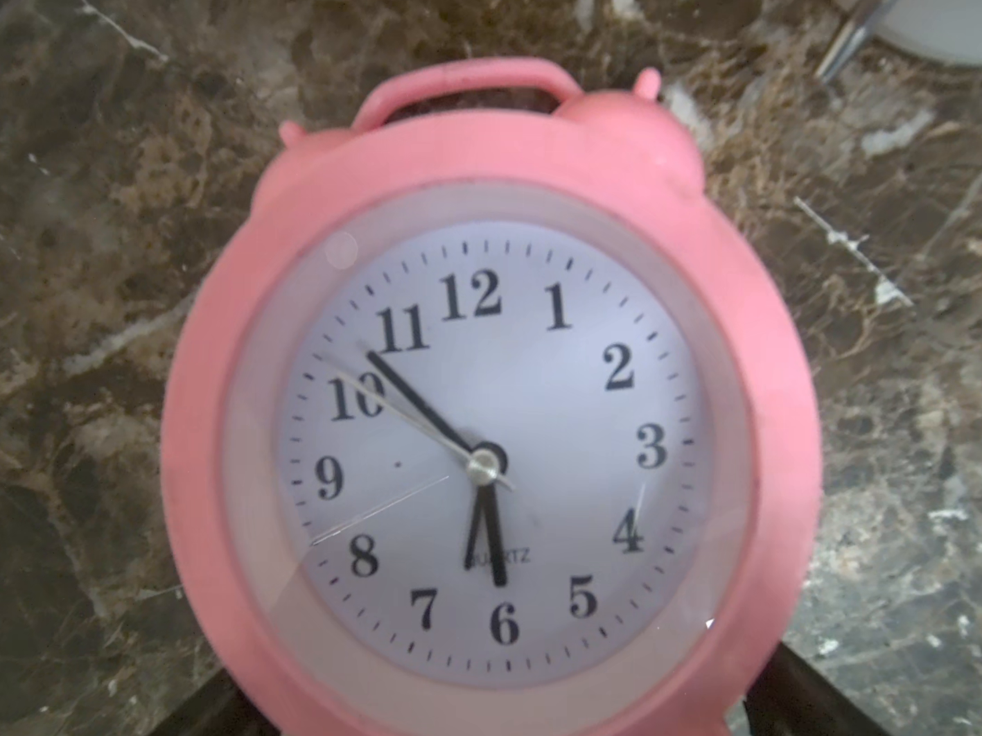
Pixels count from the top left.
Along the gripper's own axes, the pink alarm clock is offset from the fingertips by 0 centimetres to the left, 4 centimetres up and 1 centimetre forward.
